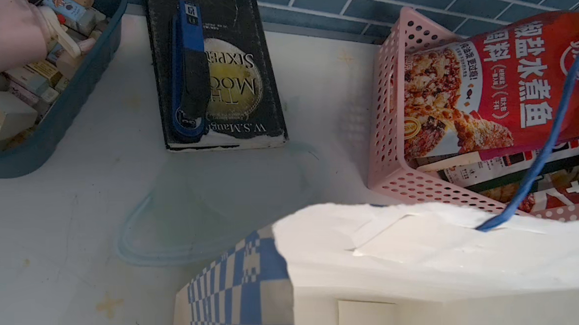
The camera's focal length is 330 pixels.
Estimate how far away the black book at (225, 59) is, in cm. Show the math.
Physical span ≈ 15.0 cm
Endpoints: (155, 70), (268, 54)
Span in pixels = √((268 − 155)² + (70 − 54)²) = 114 px
Depth = focal length × physical span ÷ span in pixels = 330 × 15.0 ÷ 114 = 43.4 cm
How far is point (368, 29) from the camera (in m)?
0.570
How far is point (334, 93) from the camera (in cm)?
49.5
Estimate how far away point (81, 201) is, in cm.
33.3
